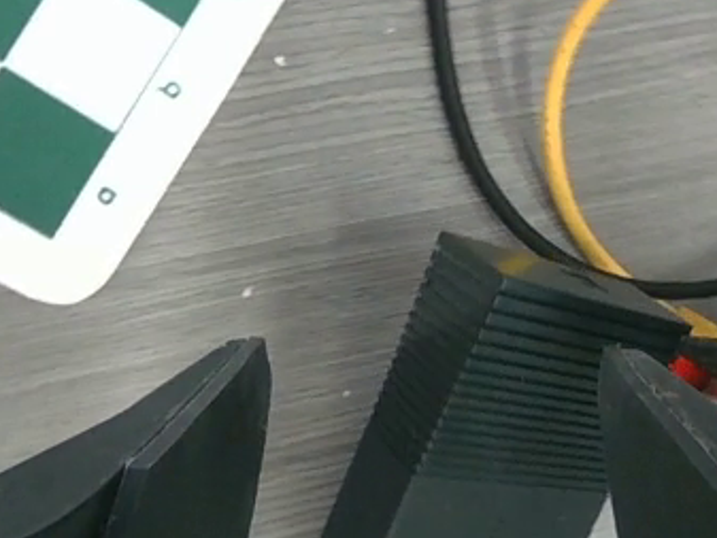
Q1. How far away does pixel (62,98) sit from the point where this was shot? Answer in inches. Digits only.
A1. 10.9

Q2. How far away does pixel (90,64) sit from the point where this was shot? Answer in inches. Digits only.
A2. 11.0

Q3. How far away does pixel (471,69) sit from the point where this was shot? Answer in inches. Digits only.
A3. 11.8

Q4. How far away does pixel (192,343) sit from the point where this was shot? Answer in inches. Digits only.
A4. 11.5

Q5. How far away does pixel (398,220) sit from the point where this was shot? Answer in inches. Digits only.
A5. 11.8

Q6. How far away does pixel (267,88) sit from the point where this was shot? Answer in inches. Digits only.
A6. 11.4

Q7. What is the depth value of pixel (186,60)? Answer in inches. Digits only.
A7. 11.1

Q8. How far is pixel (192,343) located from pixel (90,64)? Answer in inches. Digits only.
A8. 3.5

